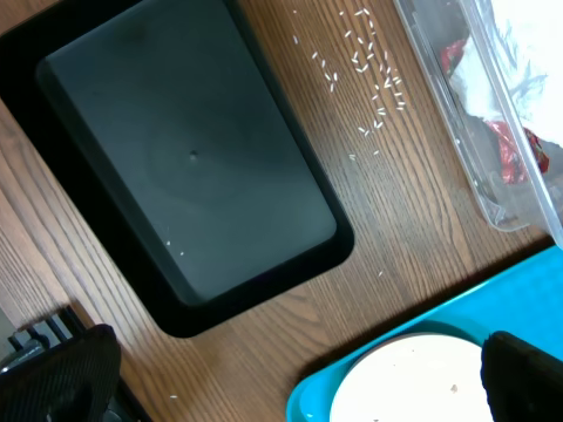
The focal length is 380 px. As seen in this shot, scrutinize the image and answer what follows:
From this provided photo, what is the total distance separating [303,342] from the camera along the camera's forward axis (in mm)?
378

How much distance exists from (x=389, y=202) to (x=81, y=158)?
27.3cm

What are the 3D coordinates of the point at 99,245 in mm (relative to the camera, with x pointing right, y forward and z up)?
(-165, 355, -32)

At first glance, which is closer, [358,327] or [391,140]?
[391,140]

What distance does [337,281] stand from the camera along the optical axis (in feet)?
1.189

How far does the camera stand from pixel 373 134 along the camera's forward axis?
0.329m

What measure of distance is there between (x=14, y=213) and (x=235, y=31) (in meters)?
0.251

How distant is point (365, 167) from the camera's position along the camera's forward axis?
33.6cm

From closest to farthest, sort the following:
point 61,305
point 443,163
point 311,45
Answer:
point 311,45 → point 443,163 → point 61,305

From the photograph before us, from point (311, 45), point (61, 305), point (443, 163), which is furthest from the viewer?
point (61, 305)

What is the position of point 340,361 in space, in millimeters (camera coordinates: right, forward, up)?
(60, 376, -150)

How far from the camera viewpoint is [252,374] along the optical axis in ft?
1.269

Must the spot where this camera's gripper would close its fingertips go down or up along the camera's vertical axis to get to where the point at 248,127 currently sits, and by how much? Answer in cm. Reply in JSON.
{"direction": "up", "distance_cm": 10.5}

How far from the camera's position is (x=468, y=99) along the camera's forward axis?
0.957ft

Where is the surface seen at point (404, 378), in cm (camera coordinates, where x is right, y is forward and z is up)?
(12.4, 37.6, -16.9)

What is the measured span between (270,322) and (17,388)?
320 mm

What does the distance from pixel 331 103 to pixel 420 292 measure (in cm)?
19.9

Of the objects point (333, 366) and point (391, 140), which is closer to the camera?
point (391, 140)

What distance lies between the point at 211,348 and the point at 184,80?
0.826 feet

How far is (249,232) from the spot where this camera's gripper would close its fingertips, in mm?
258

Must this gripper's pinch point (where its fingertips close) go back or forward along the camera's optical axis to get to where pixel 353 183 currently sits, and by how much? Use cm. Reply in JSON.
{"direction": "forward", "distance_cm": 24.5}

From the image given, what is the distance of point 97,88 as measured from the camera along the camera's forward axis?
1.061 ft

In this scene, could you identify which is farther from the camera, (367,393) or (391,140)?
(367,393)

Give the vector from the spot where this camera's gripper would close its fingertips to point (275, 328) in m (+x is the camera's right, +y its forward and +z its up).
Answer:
(-0.010, 0.279, -0.082)

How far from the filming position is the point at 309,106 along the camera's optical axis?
32.5cm

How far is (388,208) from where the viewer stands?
345 millimetres

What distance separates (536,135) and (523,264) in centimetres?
12.5
